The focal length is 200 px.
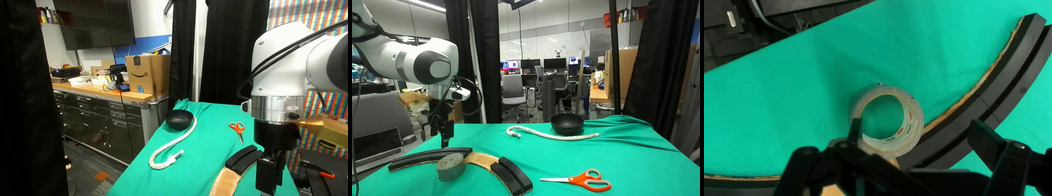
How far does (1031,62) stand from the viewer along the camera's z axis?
0.328 m

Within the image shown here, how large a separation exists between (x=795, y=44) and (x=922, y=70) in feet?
0.629

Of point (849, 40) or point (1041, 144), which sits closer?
point (849, 40)

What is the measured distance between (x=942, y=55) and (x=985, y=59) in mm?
80

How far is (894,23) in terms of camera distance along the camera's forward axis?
29.8cm

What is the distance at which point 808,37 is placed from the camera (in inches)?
10.75

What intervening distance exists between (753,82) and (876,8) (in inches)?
7.76

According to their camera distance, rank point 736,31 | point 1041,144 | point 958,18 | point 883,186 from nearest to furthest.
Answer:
point 883,186 < point 736,31 < point 958,18 < point 1041,144

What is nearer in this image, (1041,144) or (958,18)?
(958,18)

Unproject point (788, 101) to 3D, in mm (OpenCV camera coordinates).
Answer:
(-126, 3, 281)

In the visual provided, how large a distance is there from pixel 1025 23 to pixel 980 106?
0.505 ft

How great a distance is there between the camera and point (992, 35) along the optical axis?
336 millimetres

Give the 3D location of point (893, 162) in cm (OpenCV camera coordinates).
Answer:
(2.4, 10.1, 31.8)

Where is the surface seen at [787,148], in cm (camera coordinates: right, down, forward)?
(-13.2, 7.3, 29.1)

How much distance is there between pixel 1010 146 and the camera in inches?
4.51

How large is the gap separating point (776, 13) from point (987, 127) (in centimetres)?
31.8

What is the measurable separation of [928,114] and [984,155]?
19.8cm

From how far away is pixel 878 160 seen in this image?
0.310ft

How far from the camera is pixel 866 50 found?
295mm

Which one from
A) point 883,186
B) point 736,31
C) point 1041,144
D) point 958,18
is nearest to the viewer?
point 883,186

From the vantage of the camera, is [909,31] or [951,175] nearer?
[951,175]

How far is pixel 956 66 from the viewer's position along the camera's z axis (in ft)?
1.093

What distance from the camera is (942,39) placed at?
320 mm
